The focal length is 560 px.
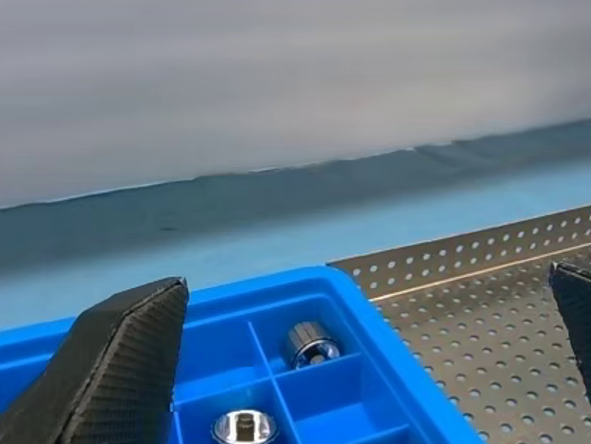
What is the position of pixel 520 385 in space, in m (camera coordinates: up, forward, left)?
(-0.104, 0.345, -0.142)

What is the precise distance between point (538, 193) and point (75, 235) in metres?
0.50

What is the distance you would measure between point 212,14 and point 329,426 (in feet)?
1.55

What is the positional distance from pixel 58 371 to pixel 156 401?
0.02 m

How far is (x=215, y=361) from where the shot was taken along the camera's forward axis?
0.35 m

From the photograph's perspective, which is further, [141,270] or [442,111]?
[442,111]

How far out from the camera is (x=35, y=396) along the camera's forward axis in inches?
2.68

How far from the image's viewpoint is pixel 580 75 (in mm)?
832

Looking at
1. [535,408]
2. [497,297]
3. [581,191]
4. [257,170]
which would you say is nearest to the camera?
[535,408]

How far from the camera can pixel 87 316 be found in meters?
0.08

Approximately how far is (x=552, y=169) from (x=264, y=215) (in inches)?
14.40

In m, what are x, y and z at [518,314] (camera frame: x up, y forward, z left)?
(-0.070, 0.415, -0.170)

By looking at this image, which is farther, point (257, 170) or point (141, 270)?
point (257, 170)

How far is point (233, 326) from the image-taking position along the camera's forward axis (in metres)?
0.35

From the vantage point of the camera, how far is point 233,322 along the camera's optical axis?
35.0 cm

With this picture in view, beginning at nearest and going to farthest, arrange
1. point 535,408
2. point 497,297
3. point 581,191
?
point 535,408 < point 497,297 < point 581,191

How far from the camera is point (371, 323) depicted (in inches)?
12.09

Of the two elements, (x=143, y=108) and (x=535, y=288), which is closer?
(x=535, y=288)

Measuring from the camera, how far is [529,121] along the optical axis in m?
0.84

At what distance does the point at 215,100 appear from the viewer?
65.9 cm

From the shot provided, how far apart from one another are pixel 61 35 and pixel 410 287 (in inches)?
17.14

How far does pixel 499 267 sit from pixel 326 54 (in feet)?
1.15

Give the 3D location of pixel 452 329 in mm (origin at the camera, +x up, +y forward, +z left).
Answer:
(-79, 401, -115)
